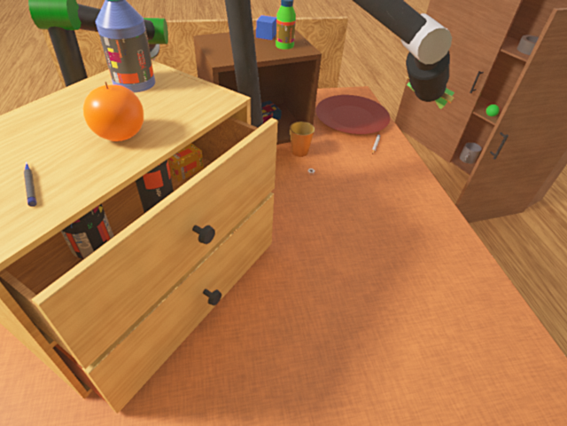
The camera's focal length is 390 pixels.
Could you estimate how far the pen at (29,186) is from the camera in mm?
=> 455
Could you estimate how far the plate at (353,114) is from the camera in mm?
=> 1247
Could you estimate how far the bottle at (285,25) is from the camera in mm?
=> 938
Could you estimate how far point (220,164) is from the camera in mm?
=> 536
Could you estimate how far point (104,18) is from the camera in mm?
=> 566
